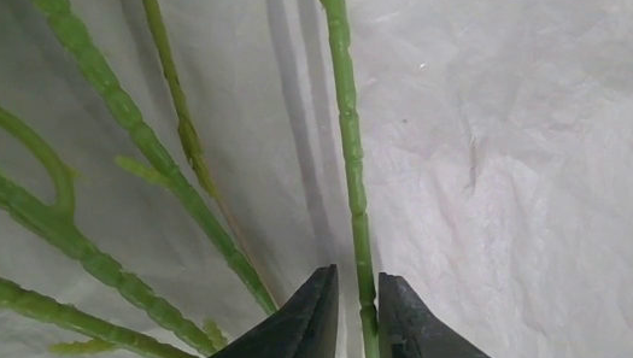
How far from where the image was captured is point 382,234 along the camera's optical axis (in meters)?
0.16

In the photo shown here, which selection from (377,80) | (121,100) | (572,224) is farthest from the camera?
(572,224)

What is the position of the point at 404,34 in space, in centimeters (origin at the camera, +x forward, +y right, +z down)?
(14.7, 2.5, -4.0)

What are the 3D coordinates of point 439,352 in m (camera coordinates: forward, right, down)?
(0.083, 0.020, 0.029)

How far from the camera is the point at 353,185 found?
150 millimetres

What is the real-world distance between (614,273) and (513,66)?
0.303ft

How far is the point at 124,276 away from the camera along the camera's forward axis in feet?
0.45

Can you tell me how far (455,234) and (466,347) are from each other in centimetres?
8.0

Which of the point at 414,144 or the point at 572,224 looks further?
the point at 572,224

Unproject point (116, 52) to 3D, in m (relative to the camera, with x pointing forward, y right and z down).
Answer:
(0.125, -0.045, -0.029)

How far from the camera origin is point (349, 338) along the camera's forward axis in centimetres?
15.9

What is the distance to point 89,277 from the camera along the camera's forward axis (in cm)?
13.7

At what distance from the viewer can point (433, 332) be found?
3.66 inches

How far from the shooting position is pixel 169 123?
0.437 feet

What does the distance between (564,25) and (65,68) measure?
0.458 ft

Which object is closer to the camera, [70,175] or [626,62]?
[70,175]

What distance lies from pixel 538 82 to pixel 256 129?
89mm

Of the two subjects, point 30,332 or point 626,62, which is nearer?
point 30,332

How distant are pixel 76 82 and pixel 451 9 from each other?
0.10m

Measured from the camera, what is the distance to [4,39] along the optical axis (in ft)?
0.39

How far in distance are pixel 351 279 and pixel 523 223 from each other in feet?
0.21

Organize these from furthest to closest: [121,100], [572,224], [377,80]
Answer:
[572,224] → [377,80] → [121,100]

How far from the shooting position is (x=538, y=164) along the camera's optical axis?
16.6 centimetres
